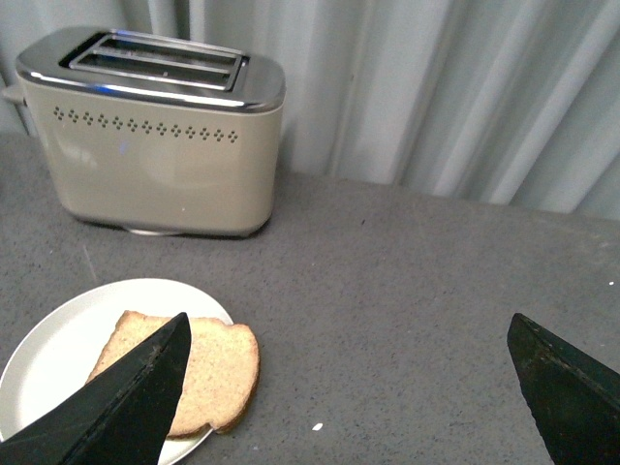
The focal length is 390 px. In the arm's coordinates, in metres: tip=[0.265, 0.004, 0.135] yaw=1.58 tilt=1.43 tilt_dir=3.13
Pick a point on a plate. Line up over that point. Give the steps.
Plate: pixel (52, 362)
Going straight down, the gripper lands: below the picture
Error right in the picture ~ -0.198 m
Error up in the picture ~ 0.126 m
Picture right, in the arm's axes = (cos(yaw), sin(yaw)) = (cos(1.58), sin(1.58)) = (-0.009, 1.000)
Picture up, in the arm's axes = (-sin(yaw), cos(yaw)) = (-1.000, -0.009)
Move = error right * picture right + error up * picture up = -0.198 * (-0.009, 1.000) + 0.126 * (-1.000, -0.009) = (-0.124, -0.199) m
Goal = tip + move = (0.265, 0.004) + (-0.124, -0.199) = (0.141, -0.195) m
Distance to move = sqrt((-0.124)**2 + (-0.199)**2) = 0.234 m
Lined up to begin with (within 0.02 m)? 0.234 >= 0.02, so no
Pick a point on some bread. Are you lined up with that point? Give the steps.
Bread: pixel (220, 383)
Going straight down, the gripper lands: below the picture
Error right in the picture ~ -0.052 m
Error up in the picture ~ 0.108 m
Picture right, in the arm's axes = (cos(yaw), sin(yaw)) = (cos(1.58), sin(1.58)) = (-0.009, 1.000)
Picture up, in the arm's axes = (-sin(yaw), cos(yaw)) = (-1.000, -0.009)
Move = error right * picture right + error up * picture up = -0.052 * (-0.009, 1.000) + 0.108 * (-1.000, -0.009) = (-0.108, -0.053) m
Goal = tip + move = (0.265, 0.004) + (-0.108, -0.053) = (0.157, -0.049) m
Distance to move = sqrt((-0.108)**2 + (-0.053)**2) = 0.120 m
Lined up (within 0.02 m)? 0.120 >= 0.02, so no
